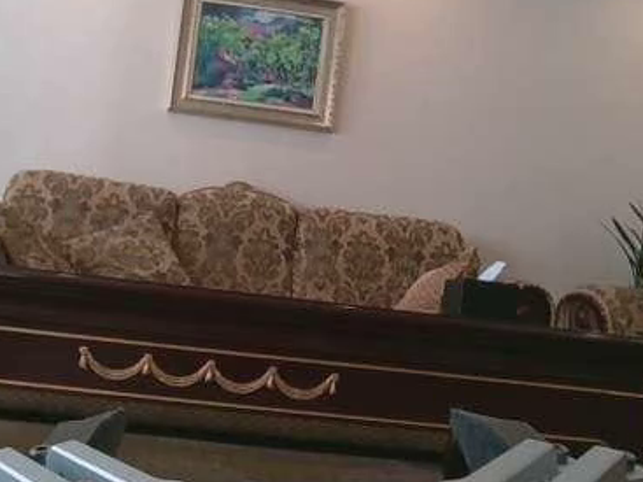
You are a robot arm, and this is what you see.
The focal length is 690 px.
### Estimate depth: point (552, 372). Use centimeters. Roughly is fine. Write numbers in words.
One hundred twenty-eight centimetres

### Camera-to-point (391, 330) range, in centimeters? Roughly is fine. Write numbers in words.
One hundred twenty-two centimetres

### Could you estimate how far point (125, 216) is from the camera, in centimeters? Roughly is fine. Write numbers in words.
Two hundred eighty-eight centimetres

